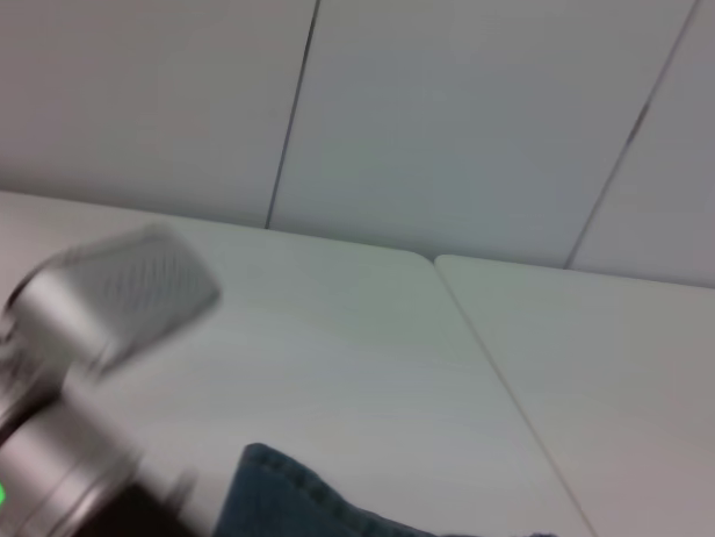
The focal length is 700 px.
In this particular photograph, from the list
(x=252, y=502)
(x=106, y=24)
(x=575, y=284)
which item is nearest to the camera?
(x=252, y=502)

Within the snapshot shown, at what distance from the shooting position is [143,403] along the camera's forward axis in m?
0.50

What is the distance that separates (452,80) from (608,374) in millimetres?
336

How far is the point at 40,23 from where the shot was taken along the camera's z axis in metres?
0.62

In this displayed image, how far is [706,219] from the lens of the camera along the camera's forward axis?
0.88 meters

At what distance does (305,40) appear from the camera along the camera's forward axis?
67.0 cm

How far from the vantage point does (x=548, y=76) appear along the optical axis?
2.413ft

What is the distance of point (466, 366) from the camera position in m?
0.65

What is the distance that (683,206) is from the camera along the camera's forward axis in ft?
2.83

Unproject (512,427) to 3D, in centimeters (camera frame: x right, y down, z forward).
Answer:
(13.0, 13.3, 59.0)

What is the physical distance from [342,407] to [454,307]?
224 mm

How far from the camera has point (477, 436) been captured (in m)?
0.57

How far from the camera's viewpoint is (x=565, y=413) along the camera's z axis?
0.63 meters

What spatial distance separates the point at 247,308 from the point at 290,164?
182 mm

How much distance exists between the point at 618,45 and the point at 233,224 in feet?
1.45

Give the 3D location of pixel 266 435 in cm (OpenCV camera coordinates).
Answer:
(-6.5, 12.0, 50.6)

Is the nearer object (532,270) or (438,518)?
(438,518)

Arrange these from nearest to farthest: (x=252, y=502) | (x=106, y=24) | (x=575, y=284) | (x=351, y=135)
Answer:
(x=252, y=502) → (x=106, y=24) → (x=351, y=135) → (x=575, y=284)

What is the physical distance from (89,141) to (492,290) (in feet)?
1.47

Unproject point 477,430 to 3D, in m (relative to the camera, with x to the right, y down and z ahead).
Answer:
(0.098, 0.132, 0.574)

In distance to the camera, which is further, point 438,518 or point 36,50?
point 36,50

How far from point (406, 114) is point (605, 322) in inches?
12.80
